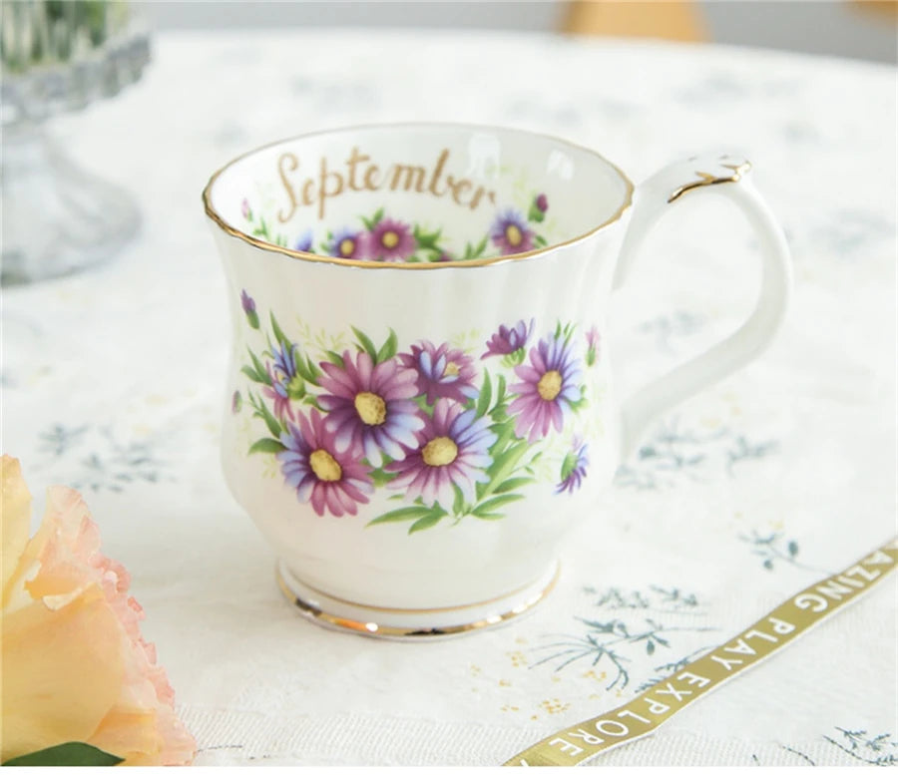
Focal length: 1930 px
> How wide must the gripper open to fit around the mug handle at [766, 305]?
about 1.3 inches
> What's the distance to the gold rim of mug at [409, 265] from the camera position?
about 13.3 inches
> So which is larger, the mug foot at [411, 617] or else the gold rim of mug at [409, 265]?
the gold rim of mug
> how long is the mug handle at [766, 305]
about 2.5 inches
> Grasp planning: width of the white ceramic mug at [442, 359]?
about 3.7 inches
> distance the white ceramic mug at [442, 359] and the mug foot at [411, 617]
about 2.2 inches
